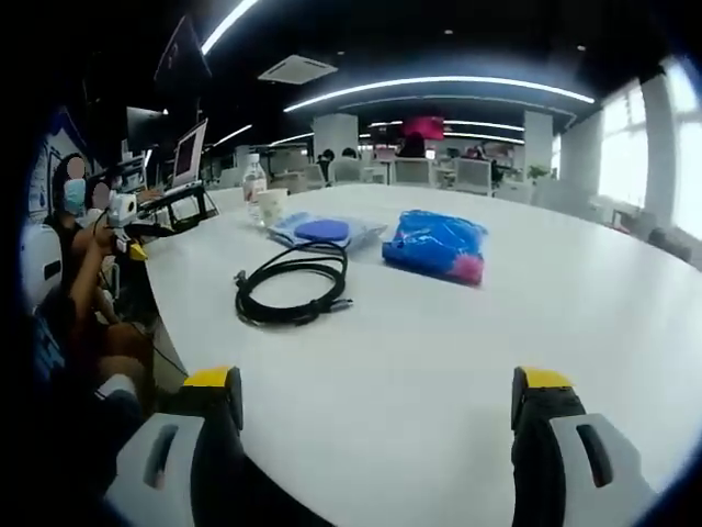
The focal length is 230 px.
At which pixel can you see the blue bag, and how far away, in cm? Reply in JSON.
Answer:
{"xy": [436, 246], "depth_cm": 27.3}

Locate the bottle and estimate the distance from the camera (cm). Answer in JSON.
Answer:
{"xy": [255, 187], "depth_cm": 46.5}

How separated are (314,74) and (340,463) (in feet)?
13.452

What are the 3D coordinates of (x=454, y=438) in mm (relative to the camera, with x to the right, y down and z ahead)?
(46, 99, 102)

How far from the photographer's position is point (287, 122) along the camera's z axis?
13.100ft

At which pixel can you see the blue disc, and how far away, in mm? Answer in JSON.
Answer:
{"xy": [321, 231], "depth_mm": 391}

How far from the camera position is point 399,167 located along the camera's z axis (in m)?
2.436

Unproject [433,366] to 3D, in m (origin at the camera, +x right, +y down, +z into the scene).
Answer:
(0.043, 0.072, 0.156)

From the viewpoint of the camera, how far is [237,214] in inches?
25.73

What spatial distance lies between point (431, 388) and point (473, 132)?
5214 millimetres

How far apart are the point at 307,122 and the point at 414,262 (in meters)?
5.076

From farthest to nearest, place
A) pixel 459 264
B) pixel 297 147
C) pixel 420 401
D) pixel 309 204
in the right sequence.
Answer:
pixel 297 147 → pixel 309 204 → pixel 459 264 → pixel 420 401

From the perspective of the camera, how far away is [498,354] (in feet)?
0.525

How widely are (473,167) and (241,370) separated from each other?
293.8 cm

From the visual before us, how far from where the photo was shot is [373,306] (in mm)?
223

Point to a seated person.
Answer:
[82,265]

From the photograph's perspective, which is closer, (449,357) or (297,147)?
(449,357)

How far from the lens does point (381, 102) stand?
384.9 centimetres

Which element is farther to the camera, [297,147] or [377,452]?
[297,147]

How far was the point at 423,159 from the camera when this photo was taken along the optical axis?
2.290 meters

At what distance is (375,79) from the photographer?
3.069m

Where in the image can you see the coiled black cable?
[292, 287]
